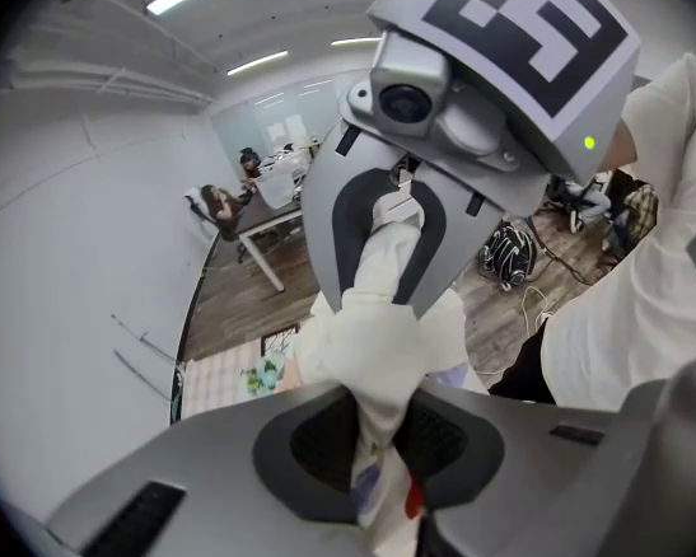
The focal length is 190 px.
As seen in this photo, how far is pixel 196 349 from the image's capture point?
59.26 inches

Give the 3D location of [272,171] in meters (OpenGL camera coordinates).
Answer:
(-0.569, 0.796, -1.307)

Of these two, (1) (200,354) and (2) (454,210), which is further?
(1) (200,354)

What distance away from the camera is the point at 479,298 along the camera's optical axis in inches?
49.30

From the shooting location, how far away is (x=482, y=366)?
960 mm

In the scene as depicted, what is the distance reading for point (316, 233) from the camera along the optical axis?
0.431 ft

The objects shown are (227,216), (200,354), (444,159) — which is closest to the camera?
(444,159)

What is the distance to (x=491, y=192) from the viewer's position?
0.335 ft

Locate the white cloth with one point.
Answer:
[382,342]

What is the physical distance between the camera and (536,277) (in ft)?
3.935

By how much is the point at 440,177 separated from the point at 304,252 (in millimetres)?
1979

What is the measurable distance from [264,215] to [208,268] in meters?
1.626

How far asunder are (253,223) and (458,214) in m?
1.420

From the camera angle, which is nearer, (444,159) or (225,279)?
(444,159)

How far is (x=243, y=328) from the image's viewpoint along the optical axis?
1.550 meters

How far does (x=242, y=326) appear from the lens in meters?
1.573

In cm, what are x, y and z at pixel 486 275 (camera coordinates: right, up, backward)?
(113.7, 3.1, -136.1)

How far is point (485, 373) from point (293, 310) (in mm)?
1456
